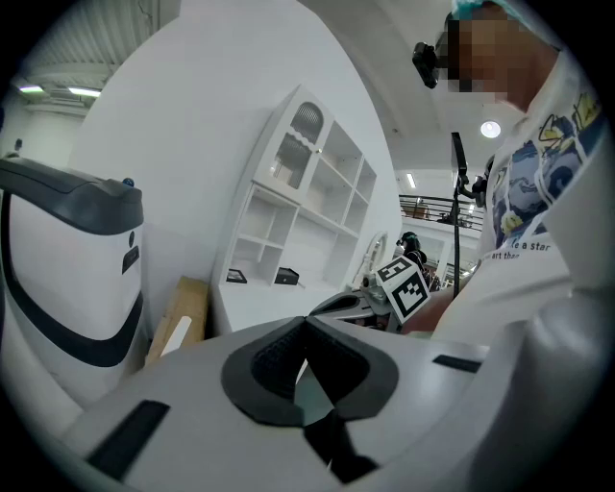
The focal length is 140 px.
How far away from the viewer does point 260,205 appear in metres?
0.866

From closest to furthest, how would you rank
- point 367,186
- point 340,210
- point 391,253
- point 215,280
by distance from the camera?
point 215,280
point 340,210
point 367,186
point 391,253

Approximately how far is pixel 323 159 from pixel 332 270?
95.4 centimetres

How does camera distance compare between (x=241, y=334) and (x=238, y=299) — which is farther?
(x=238, y=299)

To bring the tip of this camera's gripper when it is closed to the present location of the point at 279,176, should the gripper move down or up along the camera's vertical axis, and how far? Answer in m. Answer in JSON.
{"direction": "up", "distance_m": 0.403}

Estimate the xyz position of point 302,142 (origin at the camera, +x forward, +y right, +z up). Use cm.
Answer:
(66.1, -1.7, 53.7)

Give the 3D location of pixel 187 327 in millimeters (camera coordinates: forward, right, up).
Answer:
(380, -405, -281)

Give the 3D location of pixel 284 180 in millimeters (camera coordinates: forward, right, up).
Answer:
(703, -105, 339)

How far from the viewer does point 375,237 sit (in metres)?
1.894

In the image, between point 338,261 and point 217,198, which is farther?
point 338,261

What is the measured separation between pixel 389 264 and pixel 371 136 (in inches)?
75.73

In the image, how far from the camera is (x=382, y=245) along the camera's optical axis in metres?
2.114

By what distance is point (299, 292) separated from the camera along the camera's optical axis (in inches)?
34.89

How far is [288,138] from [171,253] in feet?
2.827

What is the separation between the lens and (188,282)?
2.114 feet

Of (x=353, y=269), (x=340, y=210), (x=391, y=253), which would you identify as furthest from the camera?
(x=391, y=253)

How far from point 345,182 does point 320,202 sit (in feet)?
0.877

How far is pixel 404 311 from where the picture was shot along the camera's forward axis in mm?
173

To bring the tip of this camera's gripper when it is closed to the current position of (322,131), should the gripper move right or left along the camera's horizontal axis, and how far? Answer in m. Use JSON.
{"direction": "right", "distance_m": 0.092}

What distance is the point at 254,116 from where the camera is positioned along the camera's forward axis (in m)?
0.675

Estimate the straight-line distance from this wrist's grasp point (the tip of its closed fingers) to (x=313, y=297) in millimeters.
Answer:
834

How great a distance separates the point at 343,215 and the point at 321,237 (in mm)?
308

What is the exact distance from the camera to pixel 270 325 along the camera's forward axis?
0.298ft

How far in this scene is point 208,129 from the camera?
57.9 cm

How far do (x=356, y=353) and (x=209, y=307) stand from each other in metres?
0.813

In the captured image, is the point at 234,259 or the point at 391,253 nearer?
the point at 234,259

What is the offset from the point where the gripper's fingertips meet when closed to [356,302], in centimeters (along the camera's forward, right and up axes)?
(12.0, 7.8, -4.3)
